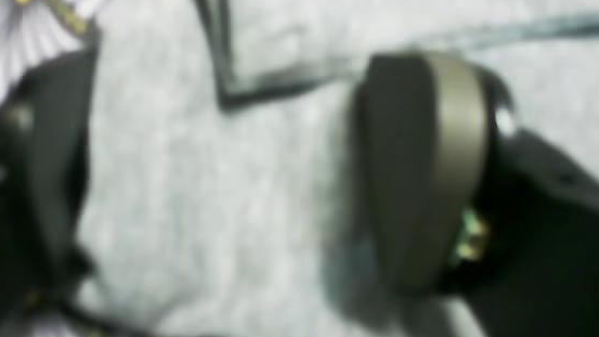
Point <271, 180> closer than 23 centimetres to the lens? Answer yes or no.
Answer:
yes
Find the distance between point <391, 246> and the camera. Roughly is fine. Say it as you would aloud.
Answer:
ten centimetres
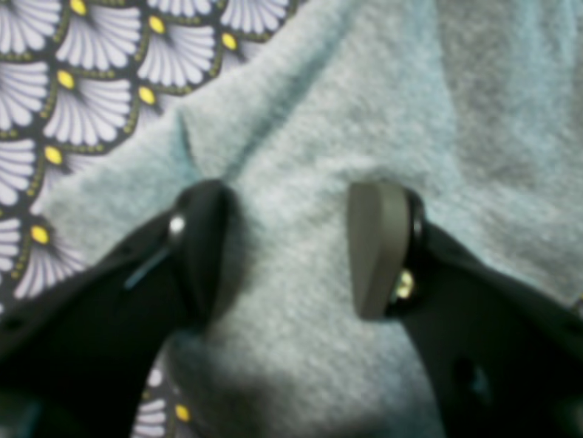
Point <398, 53> closer than 10 centimetres to the lens? Answer yes or no.
Answer:
no
Find the distance between point <494, 300> and the camera. Roughly is fine. Say it as you would aloud.
Answer:
six centimetres
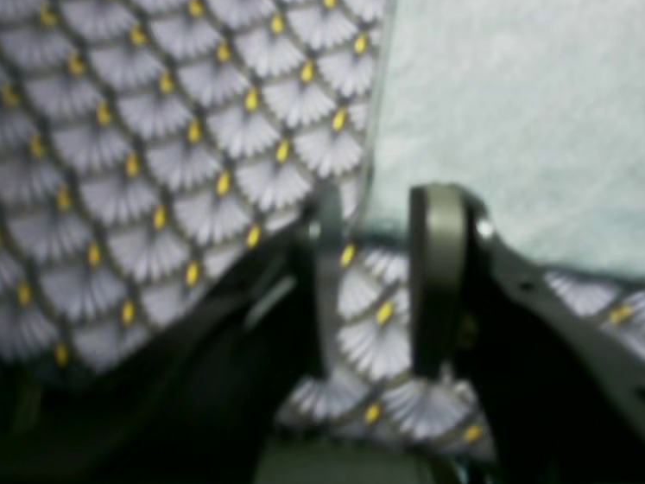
Point <150, 145> closer than 36 centimetres to the lens? Answer yes or no.
Answer:
yes
Find the distance between point <168, 201> and the camera. Roughly is fine. Say it as you would aloud.
Answer:
twenty centimetres
